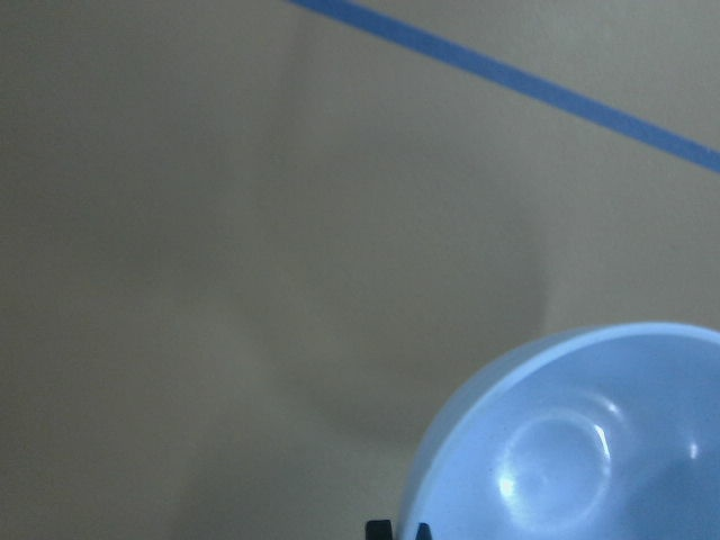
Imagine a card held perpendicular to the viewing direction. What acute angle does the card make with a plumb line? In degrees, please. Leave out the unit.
82
